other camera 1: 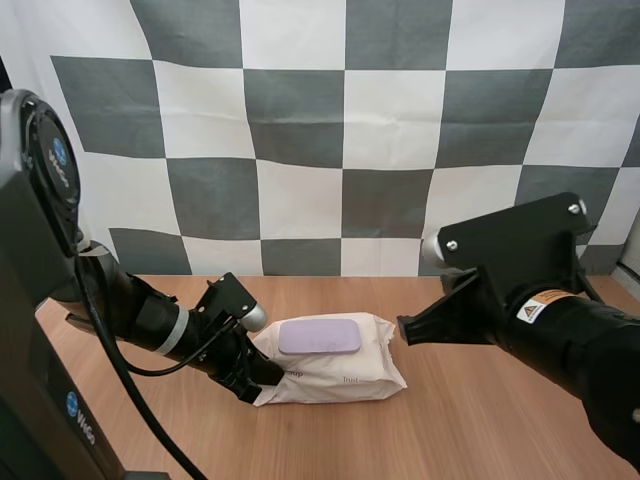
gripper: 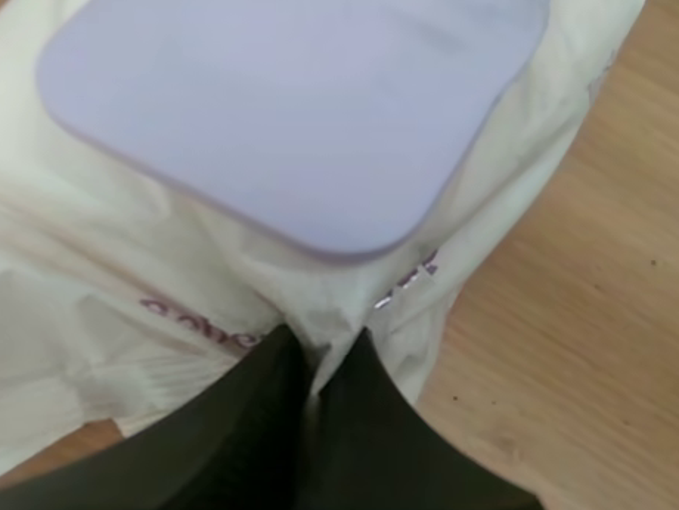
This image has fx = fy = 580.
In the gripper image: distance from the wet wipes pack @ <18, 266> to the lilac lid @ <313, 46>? 0.073 m
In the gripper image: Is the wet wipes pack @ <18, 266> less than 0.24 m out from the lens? yes
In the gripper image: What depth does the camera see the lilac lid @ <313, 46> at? 0.105 m
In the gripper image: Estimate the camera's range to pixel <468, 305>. 0.174 m
